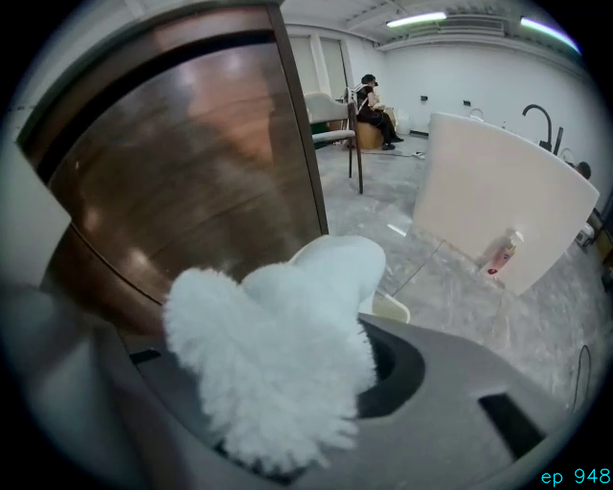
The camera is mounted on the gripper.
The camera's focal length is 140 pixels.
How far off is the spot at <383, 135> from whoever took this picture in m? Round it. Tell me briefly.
It's about 2.1 m away.
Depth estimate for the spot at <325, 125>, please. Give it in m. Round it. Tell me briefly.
That's 2.8 m.
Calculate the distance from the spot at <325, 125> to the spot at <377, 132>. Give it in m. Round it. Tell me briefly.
I'd say 1.3 m.
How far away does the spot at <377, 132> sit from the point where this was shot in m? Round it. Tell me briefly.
It's about 2.1 m away.
